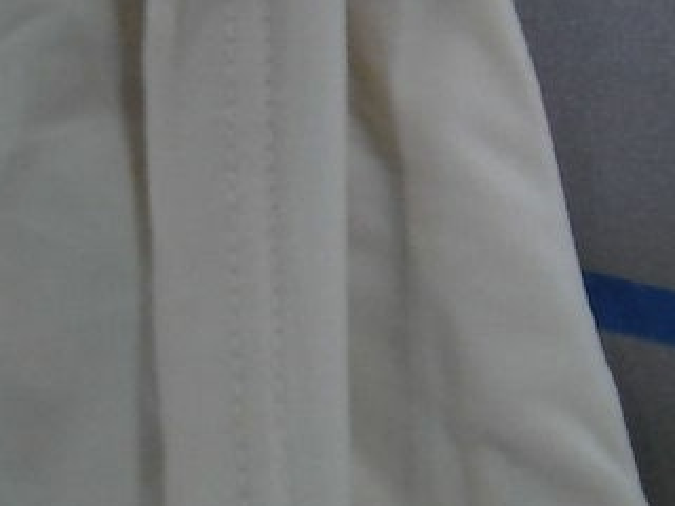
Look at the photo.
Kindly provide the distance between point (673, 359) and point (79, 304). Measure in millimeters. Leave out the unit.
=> 105
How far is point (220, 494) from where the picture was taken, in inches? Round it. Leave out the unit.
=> 6
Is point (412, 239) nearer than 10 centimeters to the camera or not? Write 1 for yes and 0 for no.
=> 0
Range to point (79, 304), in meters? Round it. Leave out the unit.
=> 0.16
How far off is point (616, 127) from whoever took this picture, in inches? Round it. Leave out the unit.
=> 7
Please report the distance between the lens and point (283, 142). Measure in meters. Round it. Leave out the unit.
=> 0.16
